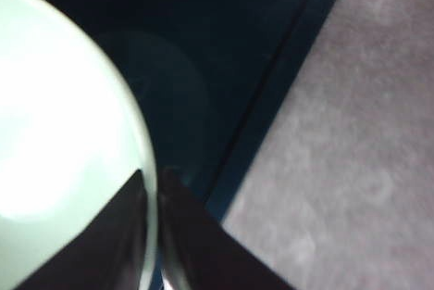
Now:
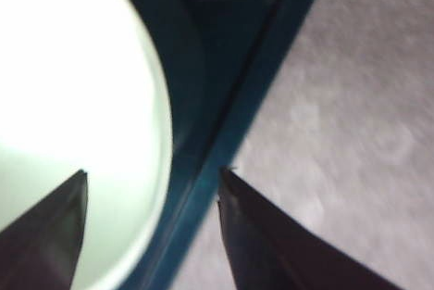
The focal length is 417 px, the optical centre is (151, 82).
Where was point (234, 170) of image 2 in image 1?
[235, 206]
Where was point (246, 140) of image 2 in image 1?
[246, 177]
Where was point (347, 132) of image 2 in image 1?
[335, 174]
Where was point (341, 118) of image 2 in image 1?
[330, 161]
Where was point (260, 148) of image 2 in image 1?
[259, 185]
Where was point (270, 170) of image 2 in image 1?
[267, 206]
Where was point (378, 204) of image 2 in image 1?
[364, 242]
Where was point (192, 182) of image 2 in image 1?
hidden
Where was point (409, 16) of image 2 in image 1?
[385, 76]
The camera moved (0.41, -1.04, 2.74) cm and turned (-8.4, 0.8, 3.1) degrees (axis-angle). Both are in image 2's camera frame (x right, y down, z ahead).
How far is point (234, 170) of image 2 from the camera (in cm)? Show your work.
In image 1: (235, 206)
Lens distortion: small
Corrected for the turn = (235, 206) rotated by (8.4, -0.8, -3.1) degrees = (231, 137)
Parallax in y = 137 - 170 = -33 px
Pixels from centre = 137 - 82 = 55 px
Depth = (focal length * move down - pixels from centre * move ahead) / parallax = (417 * (-1.04) - 55 * 2.74) / (-33) = (-433.68 - 150.7) / (-33) = -584.38 / (-33) = 17.7 cm
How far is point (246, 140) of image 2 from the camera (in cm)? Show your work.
In image 1: (246, 177)
Lens distortion: small
Corrected for the turn = (246, 177) rotated by (8.4, -0.8, -3.1) degrees = (241, 109)
Parallax in y = 109 - 140 = -31 px
Pixels from centre = 109 - 82 = 27 px
Depth = (focal length * move down - pixels from centre * move ahead) / parallax = (417 * (-1.04) - 27 * 2.74) / (-31) = (-433.68 - 73.98) / (-31) = -507.66 / (-31) = 16.4 cm
